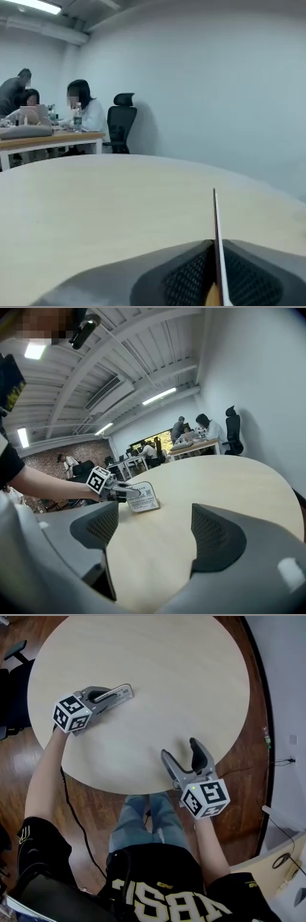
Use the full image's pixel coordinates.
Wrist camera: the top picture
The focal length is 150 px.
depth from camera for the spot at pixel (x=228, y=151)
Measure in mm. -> 1317 millimeters
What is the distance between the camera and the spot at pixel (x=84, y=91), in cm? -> 141.3 centimeters
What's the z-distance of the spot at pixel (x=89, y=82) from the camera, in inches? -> 104.9 inches
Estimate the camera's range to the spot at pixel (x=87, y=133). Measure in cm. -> 120.8 centimeters
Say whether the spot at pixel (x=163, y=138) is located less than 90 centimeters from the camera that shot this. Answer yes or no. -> No
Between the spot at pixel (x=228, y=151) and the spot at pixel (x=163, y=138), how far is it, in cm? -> 78.3 centimeters
